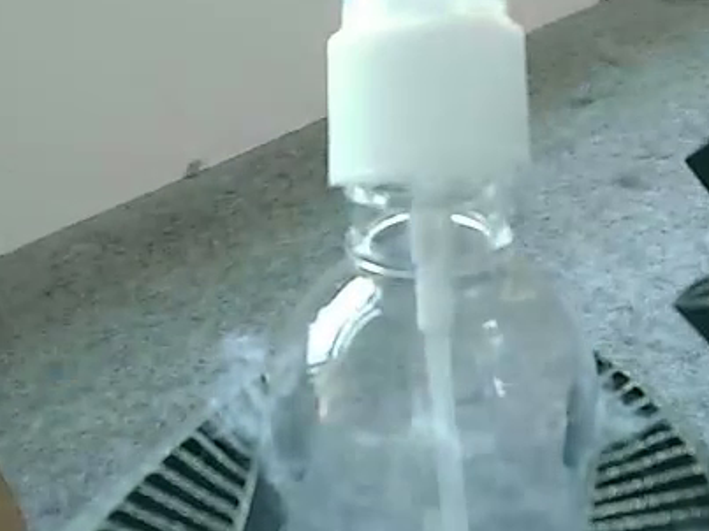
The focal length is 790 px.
Q: Which of the spot at (342, 95) and the spot at (231, 164) is at the front, depth-wise?
A: the spot at (342, 95)
Q: For this image, determine the depth of the spot at (435, 363).
A: 3.9 inches
Q: Estimate the camera's range to the spot at (9, 377).
A: 14.5 inches
Q: The spot at (44, 217) is it farther from camera than the spot at (127, 496)?
A: yes
Q: In this picture, how far from the camera is the spot at (644, 160)?
A: 17.3 inches
Q: How long would a straight line from the spot at (231, 164) to the spot at (435, 363) be?
A: 17.3 inches
